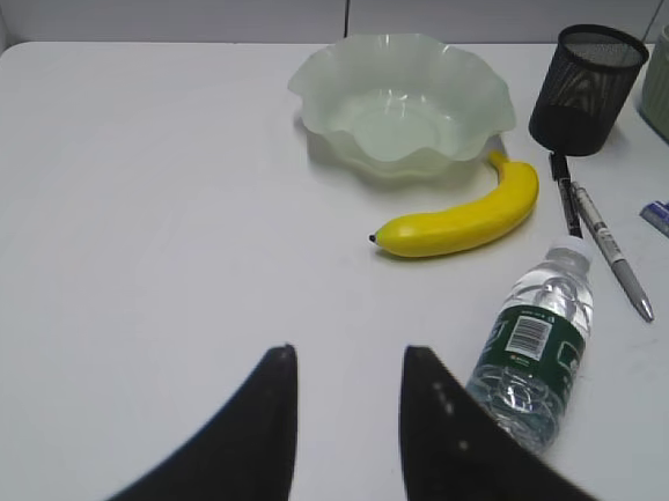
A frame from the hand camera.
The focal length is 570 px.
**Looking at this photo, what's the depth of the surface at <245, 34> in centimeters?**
69

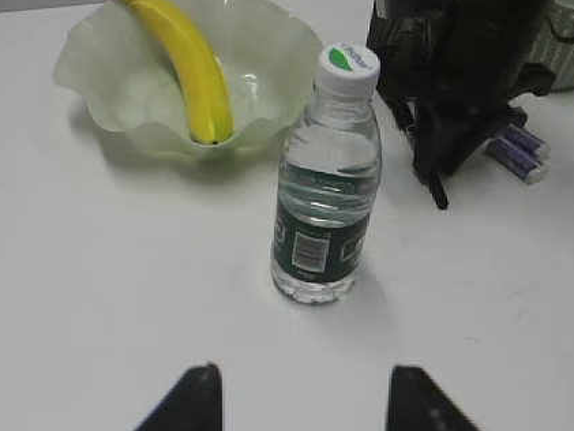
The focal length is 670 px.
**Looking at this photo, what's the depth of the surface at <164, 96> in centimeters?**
58

